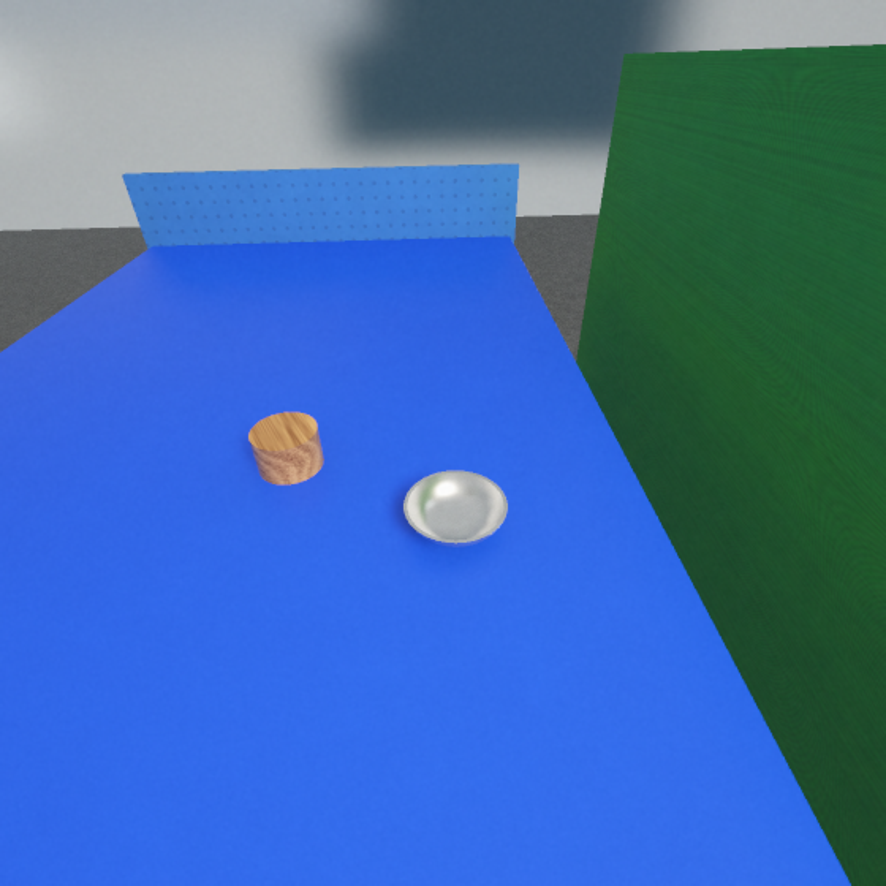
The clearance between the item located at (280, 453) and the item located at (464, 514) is 0.102 metres.
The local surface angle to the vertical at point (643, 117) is 0°.
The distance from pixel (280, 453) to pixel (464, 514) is 0.166 metres.
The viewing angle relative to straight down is 53°.
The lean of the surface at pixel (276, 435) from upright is 90°.
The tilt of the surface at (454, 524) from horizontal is 0°.
